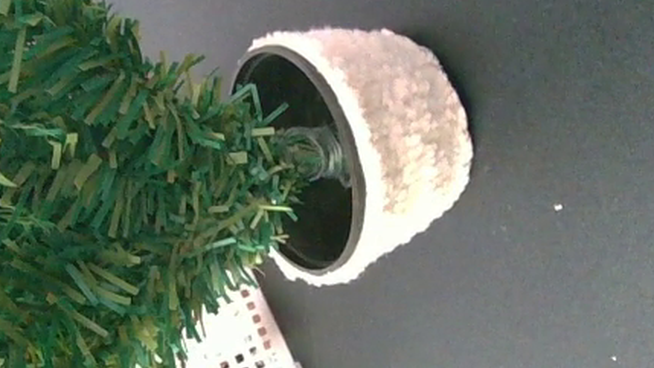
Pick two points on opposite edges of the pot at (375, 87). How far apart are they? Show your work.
Physical span ≈ 8.9 cm
Opposite edges: (332, 29), (386, 253)
Apparent span = sqrt((386 - 332)^2 + (253 - 29)^2) = 230 px
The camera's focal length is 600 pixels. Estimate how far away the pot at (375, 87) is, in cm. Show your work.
Depth = focal length * physical span / apparent span = 600 * 8.9 / 230 = 23.2 cm
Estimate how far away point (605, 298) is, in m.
0.220
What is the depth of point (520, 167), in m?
0.233
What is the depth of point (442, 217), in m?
0.279
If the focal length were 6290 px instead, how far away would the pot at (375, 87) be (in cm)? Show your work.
Depth = focal length * physical span / apparent span = 6290 * 8.9 / 230 = 243.4 cm
